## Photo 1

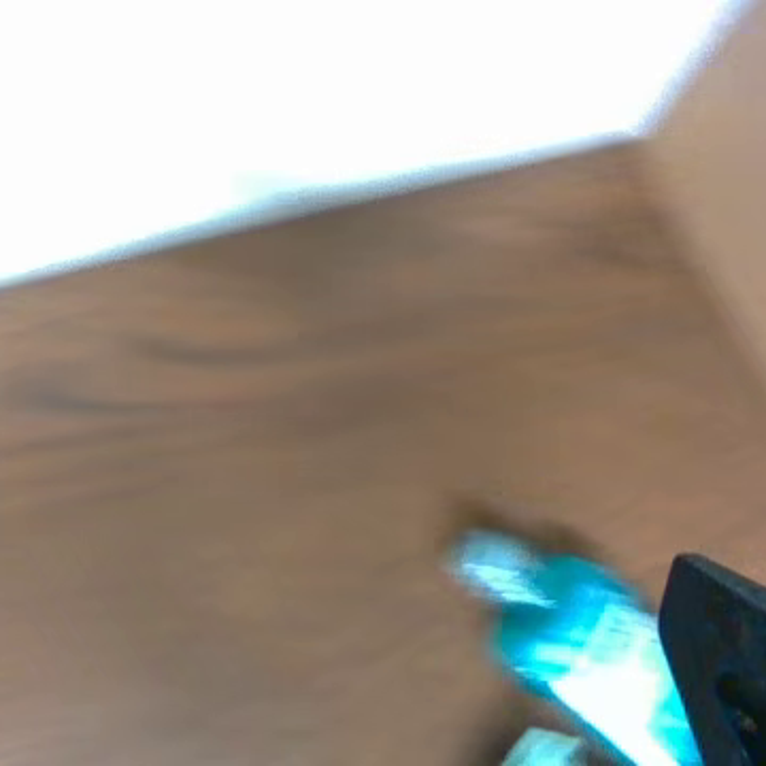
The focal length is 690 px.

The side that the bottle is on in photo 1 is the right.
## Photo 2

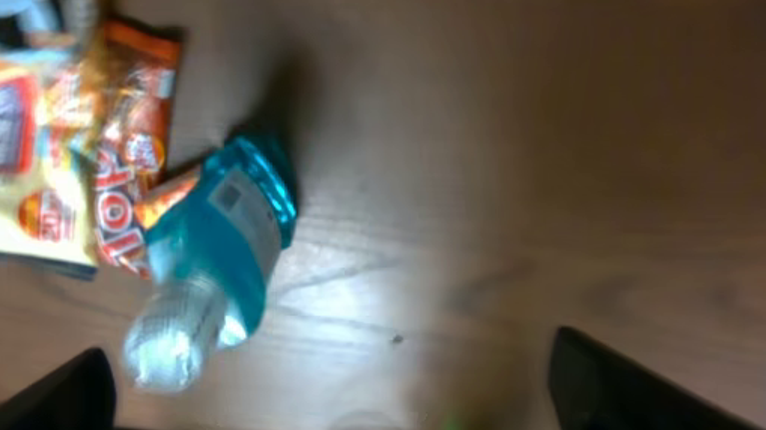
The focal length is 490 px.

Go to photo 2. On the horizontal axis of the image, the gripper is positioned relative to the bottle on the right.
